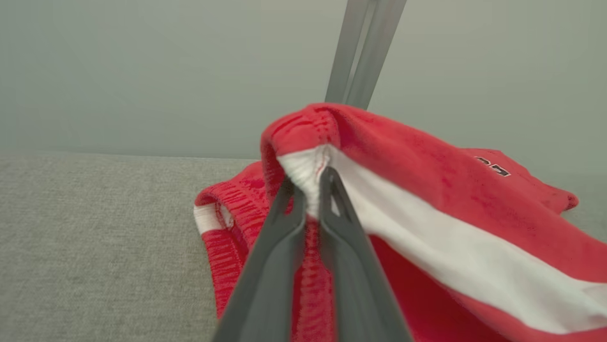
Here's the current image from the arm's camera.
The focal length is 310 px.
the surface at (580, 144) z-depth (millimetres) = 617
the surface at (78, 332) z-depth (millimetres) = 143
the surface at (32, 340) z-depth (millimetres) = 137
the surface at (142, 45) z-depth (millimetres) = 431
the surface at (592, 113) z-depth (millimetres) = 565
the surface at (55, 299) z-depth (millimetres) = 152
